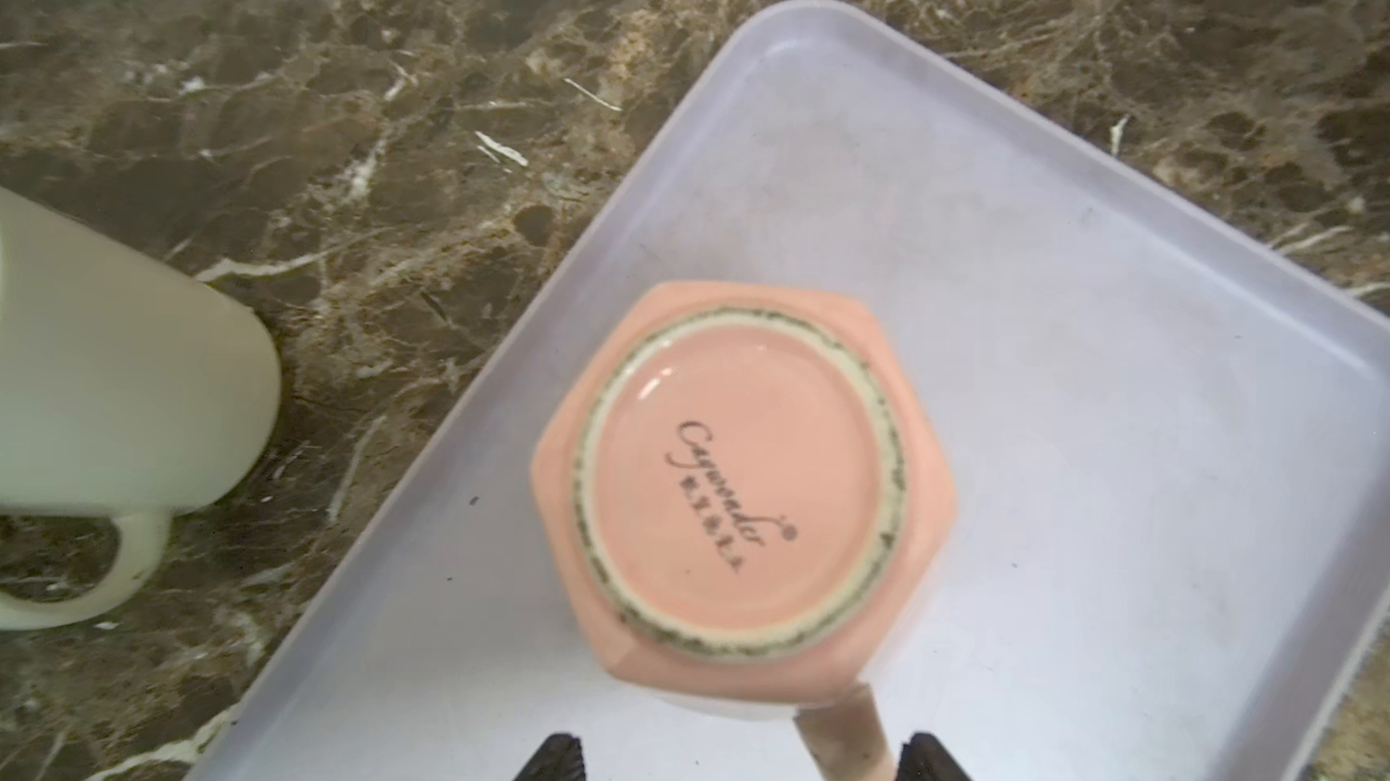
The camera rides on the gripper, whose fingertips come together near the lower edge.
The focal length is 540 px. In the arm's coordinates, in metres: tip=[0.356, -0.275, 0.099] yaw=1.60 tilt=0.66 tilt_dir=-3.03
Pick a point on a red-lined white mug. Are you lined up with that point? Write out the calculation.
Red-lined white mug: at (129, 370)
Spot straight below the gripper: (750, 681)
Offset right in the image ≈ -0.175 m
Offset up in the image ≈ 0.087 m
Image right, in the arm's axes = (cos(yaw), sin(yaw)) = (cos(1.60), sin(1.60)) = (-0.029, 1.000)
Image up, in the arm's axes = (-sin(yaw), cos(yaw)) = (-1.000, -0.029)
Move = offset right × image right + offset up × image up = -0.175 × (-0.029, 1.000) + 0.087 × (-1.000, -0.029) = (-0.082, -0.178) m
Goal = tip + move = (0.356, -0.275) + (-0.082, -0.178) = (0.274, -0.453) m
Length of the move = √((-0.082)² + (-0.178)²) = 0.196 m
Lined up (within 0.02 m)? 0.196 ≥ 0.02, so no
